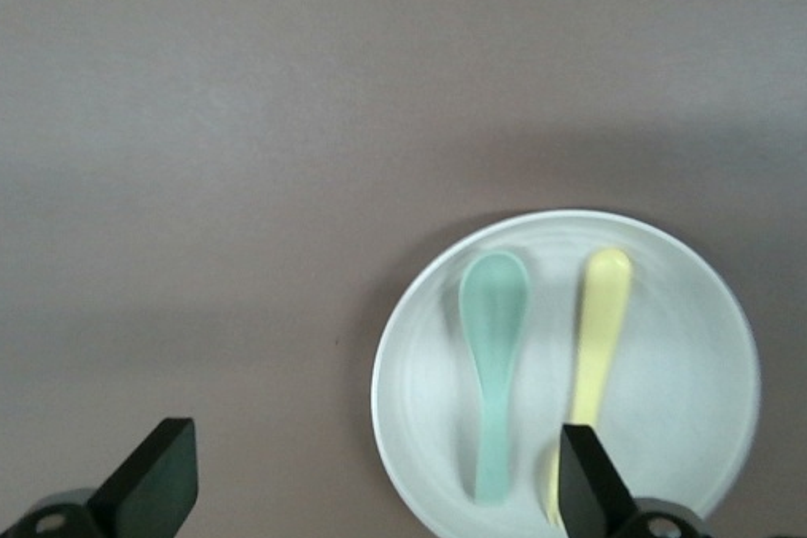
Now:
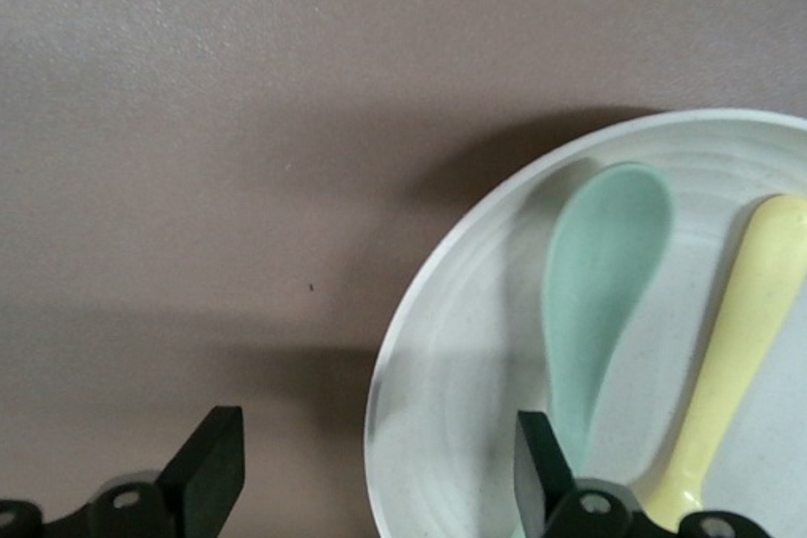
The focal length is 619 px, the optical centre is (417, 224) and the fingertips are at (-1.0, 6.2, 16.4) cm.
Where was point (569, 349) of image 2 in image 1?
[487, 360]
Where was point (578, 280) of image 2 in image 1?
[484, 318]
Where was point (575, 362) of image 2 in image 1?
[492, 367]
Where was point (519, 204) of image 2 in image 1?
[443, 277]
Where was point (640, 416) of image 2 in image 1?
[547, 394]
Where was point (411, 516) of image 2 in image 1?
[411, 469]
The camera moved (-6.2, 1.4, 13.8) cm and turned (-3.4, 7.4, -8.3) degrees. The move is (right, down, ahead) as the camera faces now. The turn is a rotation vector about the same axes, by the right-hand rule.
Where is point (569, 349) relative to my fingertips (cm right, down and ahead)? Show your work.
In image 1: (487, 360)
Lens distortion: small
Corrected for the turn = (487, 360) rotated by (3.4, -7.4, 8.3) degrees = (389, 324)
Parallax in x = 389 - 569 = -180 px
Pixels from centre = 389 - 417 = -28 px
Depth = (focal length * move right - pixels from centre * move ahead) / parallax = (619 * (-6.2) - (-28) * 13.8) / (-180) = (-3837.8 - (-386.4)) / (-180) = -3451.4 / (-180) = 19.2 cm
Right of the camera = (x - centre x) * depth / focal length = (569 - 417) * 19.2 / 619 = 4.7 cm
Down from the camera = (y - centre y) * depth / focal length = (349 - 224) * 19.2 / 619 = 3.9 cm
From the fingertips = (right, down, depth) - fingertips = (4.7, 3.9, 19.2) - (-1.0, 6.2, 16.4) = (5.7, -2.3, 2.8) cm
Would the fingertips close on that exact spot? no
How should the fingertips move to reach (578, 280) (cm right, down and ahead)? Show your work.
In image 1: (484, 318)
Lens distortion: small
Corrected for the turn = (484, 318) rotated by (3.4, -7.4, 8.3) degrees = (392, 283)
Parallax in x = 392 - 578 = -186 px
Pixels from centre = 392 - 417 = -25 px
Depth = (focal length * move right - pixels from centre * move ahead) / parallax = (619 * (-6.2) - (-25) * 13.8) / (-186) = (-3837.8 - (-345)) / (-186) = -3492.8 / (-186) = 18.8 cm
Right of the camera = (x - centre x) * depth / focal length = (578 - 417) * 18.8 / 619 = 4.9 cm
Down from the camera = (y - centre y) * depth / focal length = (280 - 224) * 18.8 / 619 = 1.7 cm
From the fingertips = (right, down, depth) - fingertips = (4.9, 1.7, 18.8) - (-1.0, 6.2, 16.4) = (5.9, -4.5, 2.4) cm
Would the fingertips close on that exact spot? no
